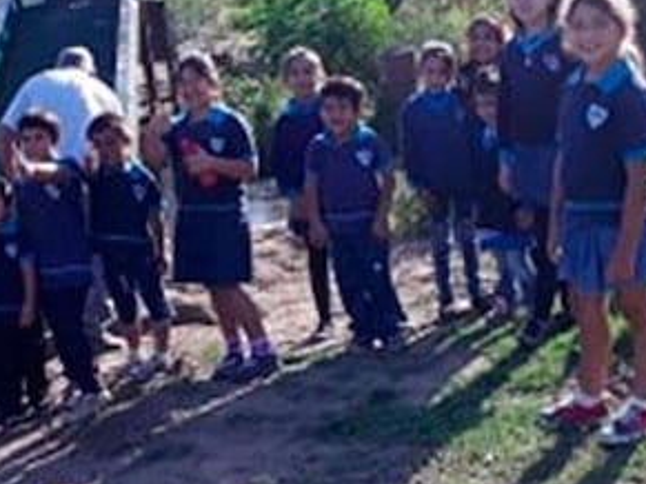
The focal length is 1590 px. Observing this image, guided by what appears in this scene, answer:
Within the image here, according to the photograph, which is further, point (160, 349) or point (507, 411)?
point (160, 349)

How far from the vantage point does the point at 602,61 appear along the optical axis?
527cm

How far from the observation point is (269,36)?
23426 millimetres

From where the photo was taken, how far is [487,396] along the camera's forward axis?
653cm

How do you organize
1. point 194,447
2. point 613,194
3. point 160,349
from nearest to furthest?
1. point 613,194
2. point 194,447
3. point 160,349

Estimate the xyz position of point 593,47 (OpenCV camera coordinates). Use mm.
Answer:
(881, -635, 5241)

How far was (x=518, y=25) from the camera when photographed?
6505mm

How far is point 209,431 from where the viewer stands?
671 centimetres

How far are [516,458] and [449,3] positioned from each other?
773 inches

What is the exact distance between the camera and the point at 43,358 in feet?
24.6

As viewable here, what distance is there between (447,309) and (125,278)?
5.62 ft

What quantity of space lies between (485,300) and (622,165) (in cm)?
295

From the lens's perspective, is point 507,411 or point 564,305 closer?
point 507,411

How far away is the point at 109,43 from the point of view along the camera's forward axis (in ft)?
46.7

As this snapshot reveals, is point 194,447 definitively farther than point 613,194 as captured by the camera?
Yes

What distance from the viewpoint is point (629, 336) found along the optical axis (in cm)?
683

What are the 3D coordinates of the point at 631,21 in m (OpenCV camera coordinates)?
(1.02, -0.73, 5.31)

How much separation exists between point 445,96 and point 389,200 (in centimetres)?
66

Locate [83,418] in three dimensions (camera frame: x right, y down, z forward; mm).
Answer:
(-1085, 800, 7169)

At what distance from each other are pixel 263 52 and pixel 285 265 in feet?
42.3

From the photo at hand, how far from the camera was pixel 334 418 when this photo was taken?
6.60 metres

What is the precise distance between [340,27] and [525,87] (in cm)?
1565

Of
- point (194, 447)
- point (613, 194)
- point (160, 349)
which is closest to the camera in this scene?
point (613, 194)
